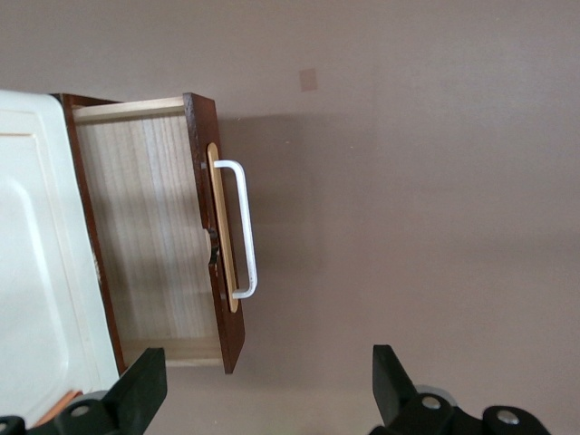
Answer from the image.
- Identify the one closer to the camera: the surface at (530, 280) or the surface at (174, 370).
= surface at (530, 280)
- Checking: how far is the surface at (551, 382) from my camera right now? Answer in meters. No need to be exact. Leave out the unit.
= 0.57
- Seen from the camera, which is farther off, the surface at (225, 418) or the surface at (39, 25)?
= surface at (225, 418)
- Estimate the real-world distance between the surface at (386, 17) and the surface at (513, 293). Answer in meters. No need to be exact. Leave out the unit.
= 0.44
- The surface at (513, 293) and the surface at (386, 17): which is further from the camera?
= surface at (513, 293)
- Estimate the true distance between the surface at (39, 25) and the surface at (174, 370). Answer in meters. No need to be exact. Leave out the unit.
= 0.61
